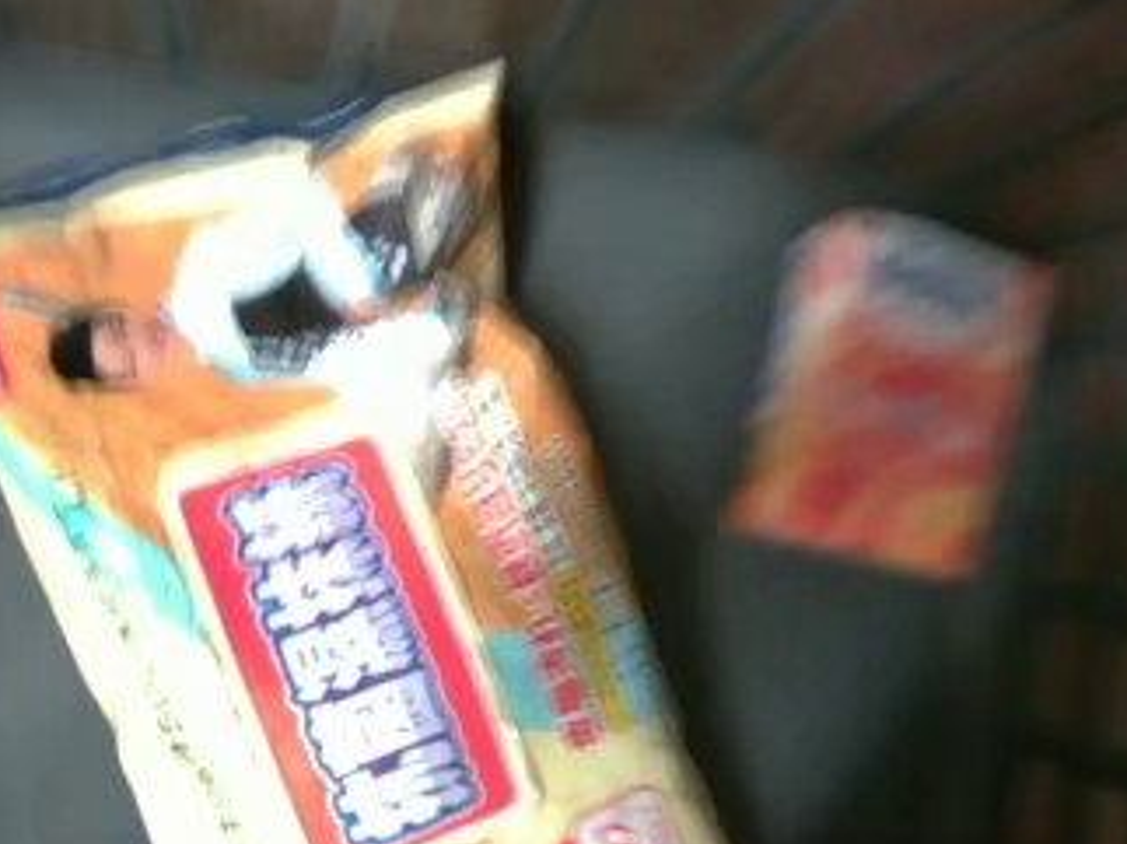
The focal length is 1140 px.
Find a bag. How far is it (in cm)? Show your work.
Pixel: (250, 372)
Edges: (94, 686), (602, 518)
Size in pixels = √((602 - 94)² + (686 - 518)²) = 535 px
Physical size ≈ 10.4 cm
Depth = focal length · physical size / size in pixels = 1140 · 10.4 / 535 = 22.2 cm
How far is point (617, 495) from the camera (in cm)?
26.1
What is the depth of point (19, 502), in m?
0.217
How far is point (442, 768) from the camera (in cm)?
22.2
